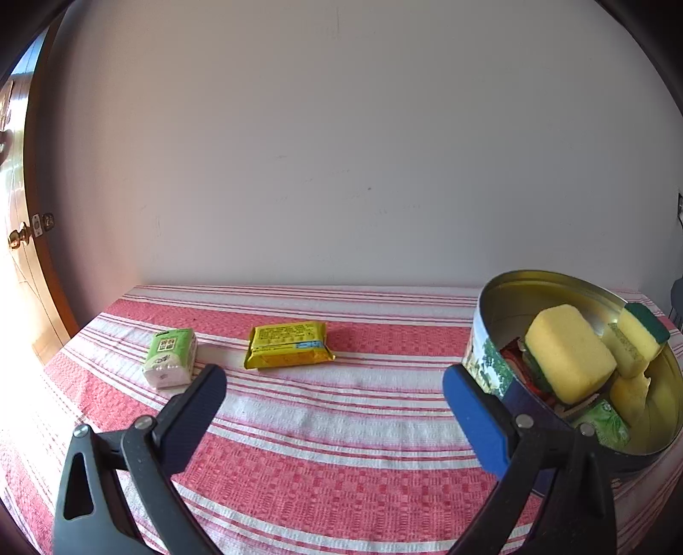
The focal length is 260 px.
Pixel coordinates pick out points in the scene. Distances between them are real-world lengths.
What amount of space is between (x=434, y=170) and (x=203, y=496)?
1.336ft

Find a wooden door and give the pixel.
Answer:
[25, 238]

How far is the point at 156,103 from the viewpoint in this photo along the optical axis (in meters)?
0.280

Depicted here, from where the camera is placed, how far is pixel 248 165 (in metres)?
0.326

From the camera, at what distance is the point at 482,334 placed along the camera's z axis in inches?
6.36

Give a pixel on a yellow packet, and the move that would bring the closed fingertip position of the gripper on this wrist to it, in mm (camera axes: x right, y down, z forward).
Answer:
[288, 344], offset (-42, 13, 104)

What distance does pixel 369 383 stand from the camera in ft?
0.702

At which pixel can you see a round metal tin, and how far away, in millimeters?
(491, 307), 241 millimeters

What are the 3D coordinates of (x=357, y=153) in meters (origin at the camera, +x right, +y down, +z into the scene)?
(0.030, -0.178, 0.302)

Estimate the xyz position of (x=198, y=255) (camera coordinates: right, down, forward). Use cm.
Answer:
(-23.1, -6.2, 40.1)

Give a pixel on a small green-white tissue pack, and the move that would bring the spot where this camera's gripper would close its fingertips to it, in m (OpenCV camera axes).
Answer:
(170,357), offset (-0.153, 0.027, 0.076)

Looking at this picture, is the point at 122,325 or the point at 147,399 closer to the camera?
the point at 147,399

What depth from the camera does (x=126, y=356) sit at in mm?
241

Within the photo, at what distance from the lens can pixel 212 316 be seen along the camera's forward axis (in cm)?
32.0

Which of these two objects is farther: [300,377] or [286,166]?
[286,166]

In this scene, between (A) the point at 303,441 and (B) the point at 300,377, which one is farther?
(B) the point at 300,377

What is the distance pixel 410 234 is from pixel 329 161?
0.481 feet

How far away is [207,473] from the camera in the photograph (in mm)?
134

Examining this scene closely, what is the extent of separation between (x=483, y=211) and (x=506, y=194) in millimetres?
46

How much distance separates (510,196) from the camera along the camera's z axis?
29.1cm

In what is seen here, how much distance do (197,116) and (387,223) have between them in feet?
1.105
